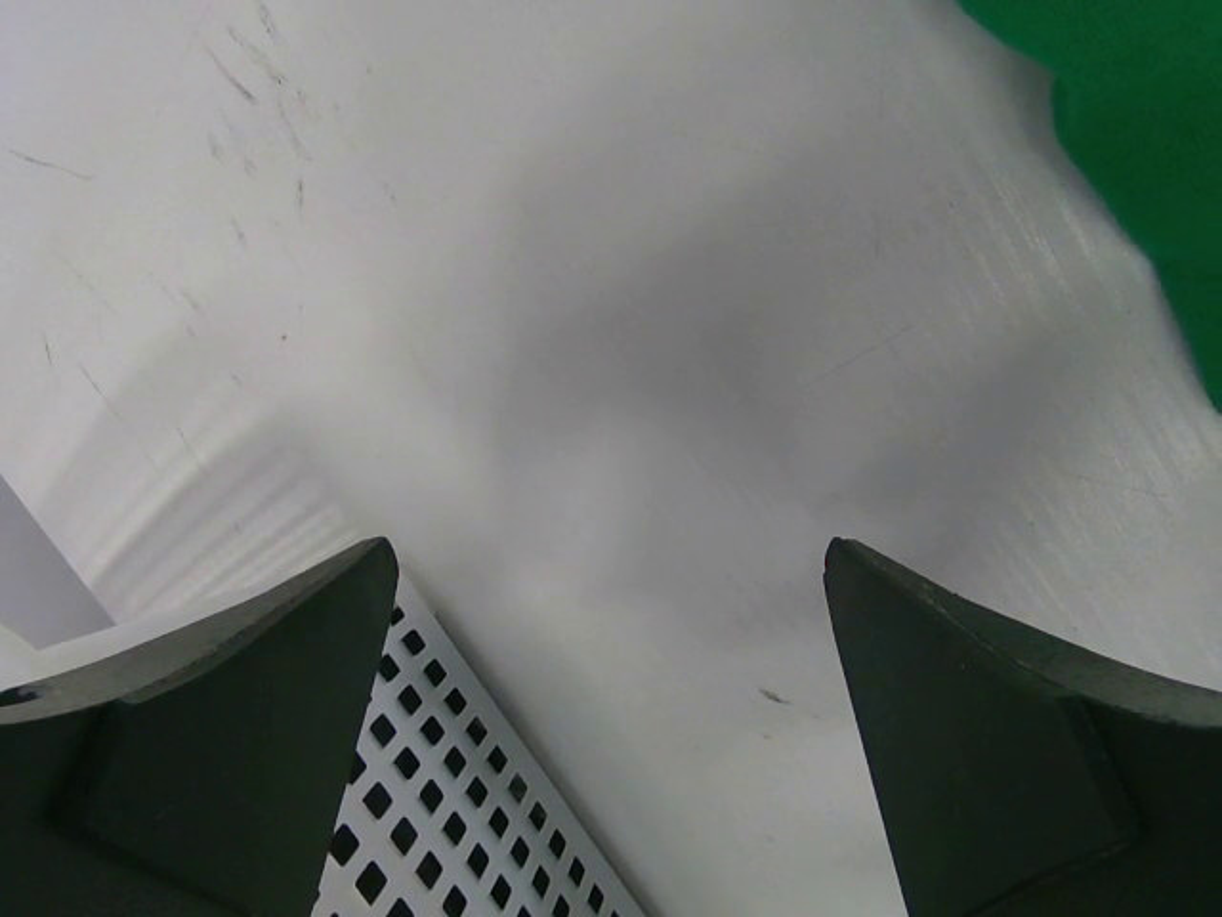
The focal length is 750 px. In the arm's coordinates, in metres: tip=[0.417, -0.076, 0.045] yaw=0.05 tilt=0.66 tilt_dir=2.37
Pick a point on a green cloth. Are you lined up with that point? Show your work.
Green cloth: at (1135, 65)
Going straight down, the gripper lands at: (672, 492)
Offset right in the image ≈ 0.072 m
Offset up in the image ≈ 0.086 m
Image right, in the arm's axes = (cos(yaw), sin(yaw)) = (cos(0.05), sin(0.05)) = (0.999, 0.050)
Image up, in the arm's axes = (-sin(yaw), cos(yaw)) = (-0.050, 0.999)
Move = offset right × image right + offset up × image up = 0.072 × (0.999, 0.050) + 0.086 × (-0.050, 0.999) = (0.068, 0.090) m
Target = tip + move = (0.417, -0.076) + (0.068, 0.090) = (0.485, 0.014) m
Length of the move = √(0.068² + 0.090²) = 0.113 m
Lined up (within 0.02 m)? 0.113 ≥ 0.02, so no
